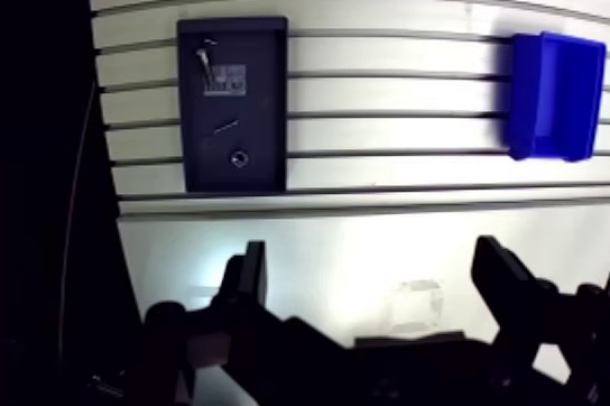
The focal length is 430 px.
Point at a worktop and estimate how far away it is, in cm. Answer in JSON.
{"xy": [384, 225], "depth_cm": 56.2}
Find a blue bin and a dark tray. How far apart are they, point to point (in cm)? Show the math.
Blue bin: at (555, 80), depth ≈ 49.3 cm
Dark tray: at (265, 109), depth ≈ 50.6 cm
Gap in the image plane ≈ 39.5 cm
Depth gap = 50.6 − 49.3 = 1.3 cm
Straight-line distance = √(gap in the image plane² + depth gap²) = √(39.5² + 1.3²) = 39.5 cm
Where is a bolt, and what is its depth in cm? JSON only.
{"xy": [206, 66], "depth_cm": 47.7}
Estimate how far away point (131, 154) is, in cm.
53.3
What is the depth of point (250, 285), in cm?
13.4
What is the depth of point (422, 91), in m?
0.50
